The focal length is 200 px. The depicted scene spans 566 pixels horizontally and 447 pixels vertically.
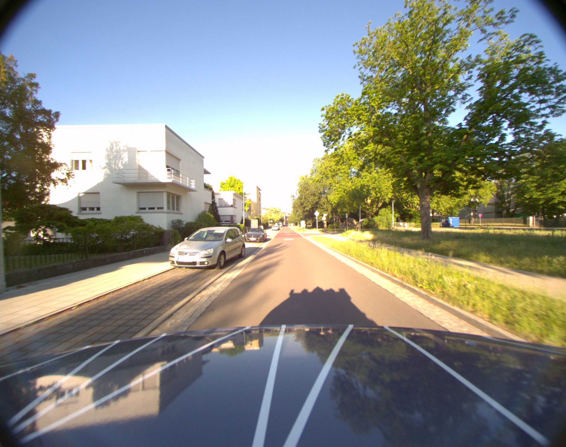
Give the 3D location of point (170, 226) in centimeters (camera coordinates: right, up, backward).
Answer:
(-954, -5, -1666)

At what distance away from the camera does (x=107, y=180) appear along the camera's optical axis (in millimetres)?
15888

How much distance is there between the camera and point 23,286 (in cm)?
497

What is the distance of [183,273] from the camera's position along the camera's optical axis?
7.06 m

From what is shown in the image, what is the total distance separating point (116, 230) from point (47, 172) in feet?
14.9

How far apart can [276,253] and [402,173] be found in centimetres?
959

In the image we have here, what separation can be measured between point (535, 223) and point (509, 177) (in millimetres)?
55997

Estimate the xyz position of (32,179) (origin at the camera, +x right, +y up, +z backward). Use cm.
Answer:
(-1200, 219, -949)

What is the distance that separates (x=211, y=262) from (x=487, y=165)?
14.7 metres

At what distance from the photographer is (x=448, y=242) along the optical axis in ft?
41.0

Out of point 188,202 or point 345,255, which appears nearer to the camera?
point 345,255

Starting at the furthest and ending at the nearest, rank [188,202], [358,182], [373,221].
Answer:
1. [373,221]
2. [358,182]
3. [188,202]

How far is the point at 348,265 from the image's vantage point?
827cm

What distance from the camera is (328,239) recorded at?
69.0ft

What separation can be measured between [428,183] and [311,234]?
24476 millimetres

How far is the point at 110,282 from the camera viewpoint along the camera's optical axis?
18.8ft

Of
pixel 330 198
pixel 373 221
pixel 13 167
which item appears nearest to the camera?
pixel 13 167

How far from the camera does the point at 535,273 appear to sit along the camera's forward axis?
17.7ft

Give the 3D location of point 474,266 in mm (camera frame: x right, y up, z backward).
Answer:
(6569, -1400, -6870)

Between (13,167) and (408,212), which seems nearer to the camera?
(13,167)

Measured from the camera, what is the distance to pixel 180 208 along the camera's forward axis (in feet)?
60.2

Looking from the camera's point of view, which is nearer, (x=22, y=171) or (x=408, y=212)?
(x=22, y=171)

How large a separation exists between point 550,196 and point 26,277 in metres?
40.1
